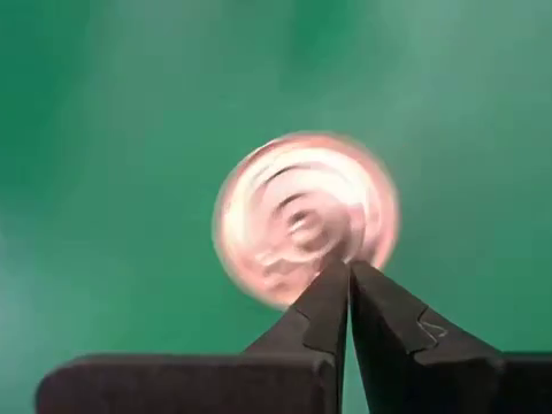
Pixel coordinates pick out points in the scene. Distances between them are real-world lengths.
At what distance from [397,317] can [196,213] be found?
7.39 inches

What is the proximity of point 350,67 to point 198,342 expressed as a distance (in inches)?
7.70

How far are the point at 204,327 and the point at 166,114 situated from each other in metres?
0.136

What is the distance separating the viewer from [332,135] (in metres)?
0.229

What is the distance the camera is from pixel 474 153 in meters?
0.216

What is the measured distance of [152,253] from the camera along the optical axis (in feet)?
0.797

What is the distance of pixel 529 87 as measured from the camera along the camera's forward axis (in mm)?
212

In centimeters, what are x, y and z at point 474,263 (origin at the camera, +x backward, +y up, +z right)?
(-21.3, -3.4, 12.0)

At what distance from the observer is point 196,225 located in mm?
239

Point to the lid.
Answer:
(306, 216)

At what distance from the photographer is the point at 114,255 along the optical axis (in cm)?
24.7

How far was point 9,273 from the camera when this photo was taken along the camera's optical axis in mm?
257

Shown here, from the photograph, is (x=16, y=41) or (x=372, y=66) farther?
(x=16, y=41)

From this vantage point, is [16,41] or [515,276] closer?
[515,276]

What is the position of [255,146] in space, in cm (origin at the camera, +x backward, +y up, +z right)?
(-23.5, 3.8, -1.2)

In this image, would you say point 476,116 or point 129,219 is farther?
point 129,219

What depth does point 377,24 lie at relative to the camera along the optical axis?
0.228 m

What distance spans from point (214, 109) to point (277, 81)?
0.044 meters
